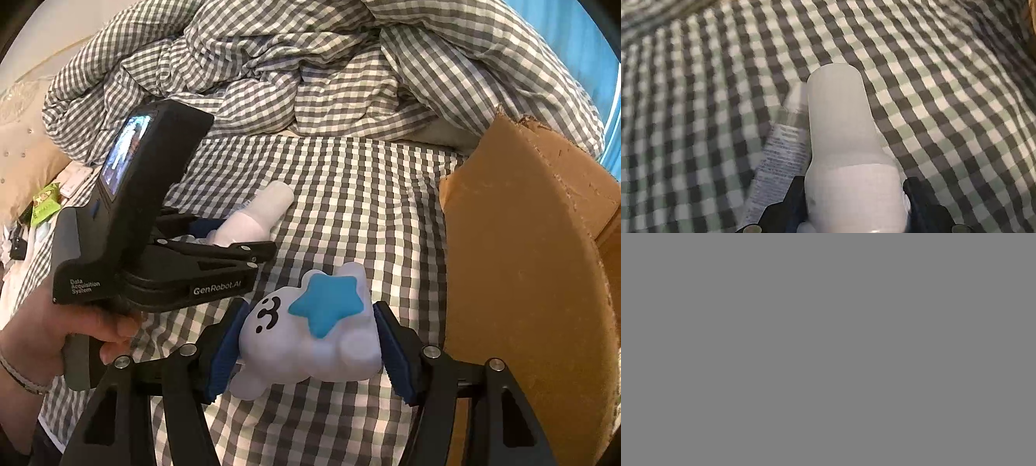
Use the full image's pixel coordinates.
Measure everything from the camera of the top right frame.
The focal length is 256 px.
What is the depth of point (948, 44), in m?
0.21
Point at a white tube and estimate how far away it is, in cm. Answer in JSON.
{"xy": [782, 154], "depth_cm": 13.8}
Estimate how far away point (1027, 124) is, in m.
0.17
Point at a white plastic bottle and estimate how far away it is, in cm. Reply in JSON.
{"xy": [844, 150], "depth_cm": 10.4}
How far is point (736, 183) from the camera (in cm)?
13.4
